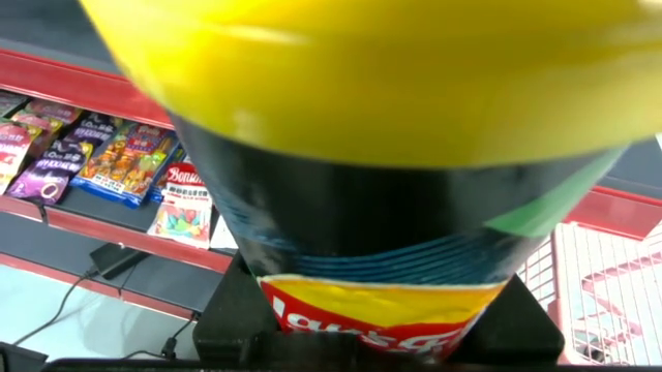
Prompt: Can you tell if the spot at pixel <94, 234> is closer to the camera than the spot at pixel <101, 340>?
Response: Yes

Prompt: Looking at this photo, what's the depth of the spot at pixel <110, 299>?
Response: Around 104.6 centimeters

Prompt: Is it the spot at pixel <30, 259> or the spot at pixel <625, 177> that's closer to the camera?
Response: The spot at pixel <625, 177>

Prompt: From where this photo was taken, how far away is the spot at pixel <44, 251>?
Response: Around 101.7 centimeters

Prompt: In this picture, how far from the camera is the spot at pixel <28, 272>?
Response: Around 108.0 centimeters

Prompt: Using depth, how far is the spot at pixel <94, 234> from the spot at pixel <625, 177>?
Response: Around 85.0 centimeters

